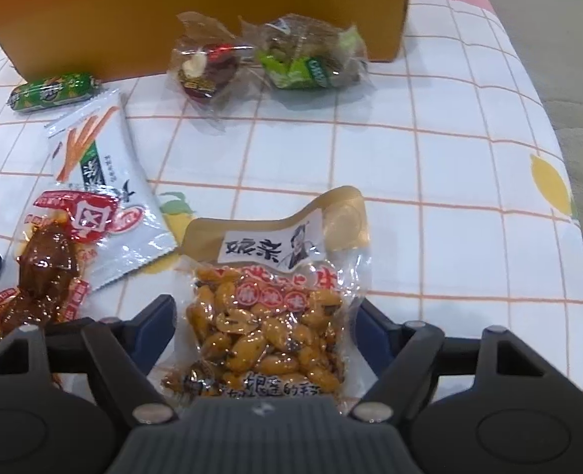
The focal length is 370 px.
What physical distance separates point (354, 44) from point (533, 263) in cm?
15.0

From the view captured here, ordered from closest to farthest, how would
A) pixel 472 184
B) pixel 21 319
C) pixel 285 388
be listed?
1. pixel 285 388
2. pixel 21 319
3. pixel 472 184

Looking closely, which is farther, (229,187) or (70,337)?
(229,187)

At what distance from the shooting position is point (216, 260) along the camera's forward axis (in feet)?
0.49

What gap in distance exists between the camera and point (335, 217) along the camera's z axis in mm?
145

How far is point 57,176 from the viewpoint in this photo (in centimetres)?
19.5

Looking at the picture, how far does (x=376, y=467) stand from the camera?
45mm

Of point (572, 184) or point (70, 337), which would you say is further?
point (572, 184)

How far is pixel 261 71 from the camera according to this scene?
0.20 m

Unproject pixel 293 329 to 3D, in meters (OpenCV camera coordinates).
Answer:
(0.001, 0.032, 0.129)

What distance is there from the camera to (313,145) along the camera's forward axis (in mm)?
205

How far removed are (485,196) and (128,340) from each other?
0.18m

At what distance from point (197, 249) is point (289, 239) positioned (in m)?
0.04

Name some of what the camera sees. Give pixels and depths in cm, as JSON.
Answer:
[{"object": "peanut pack", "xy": [270, 320], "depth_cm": 13.0}]

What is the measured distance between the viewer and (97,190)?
0.615 ft

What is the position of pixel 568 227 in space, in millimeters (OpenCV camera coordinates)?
(162, -3, 175)

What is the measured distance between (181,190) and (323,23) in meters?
0.13

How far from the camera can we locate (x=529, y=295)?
162 millimetres
